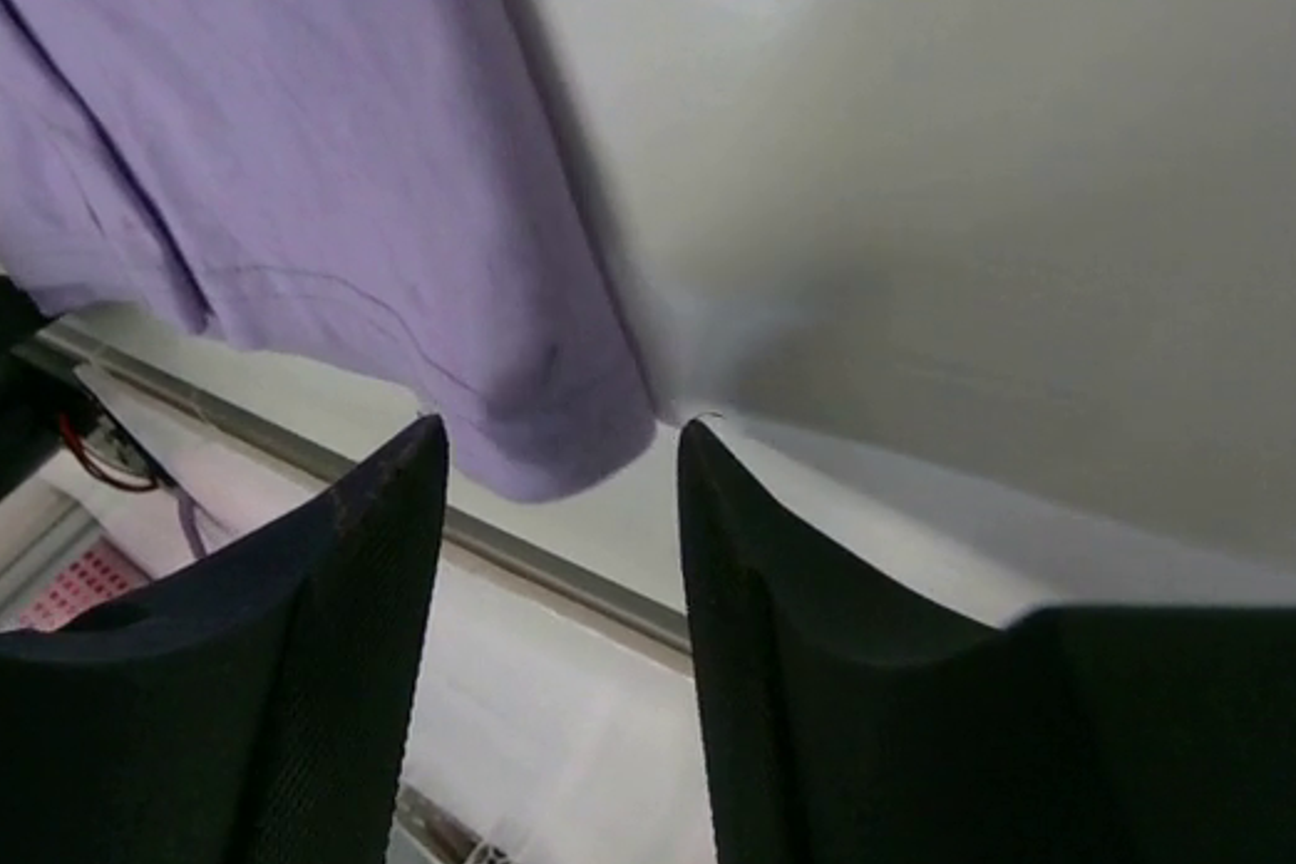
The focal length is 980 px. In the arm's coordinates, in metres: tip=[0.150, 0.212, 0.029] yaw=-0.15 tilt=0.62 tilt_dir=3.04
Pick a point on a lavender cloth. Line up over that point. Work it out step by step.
Lavender cloth: pixel (204, 23)
Going straight down, the gripper lands at: (609, 381)
Offset right in the picture ≈ -0.082 m
Offset up in the picture ≈ 0.033 m
Picture right, in the arm's axes = (cos(yaw), sin(yaw)) = (cos(-0.15), sin(-0.15)) = (0.989, -0.149)
Picture up, in the arm's axes = (-sin(yaw), cos(yaw)) = (0.149, 0.989)
Move = offset right · picture right + offset up · picture up = -0.082 · (0.989, -0.149) + 0.033 · (0.149, 0.989) = (-0.076, 0.045) m
Goal = tip + move = (0.150, 0.212) + (-0.076, 0.045) = (0.074, 0.257) m
Distance to move = √((-0.076)² + 0.045²) = 0.088 m
Lined up before the move (within 0.02 m)? 0.088 ≥ 0.02, so no
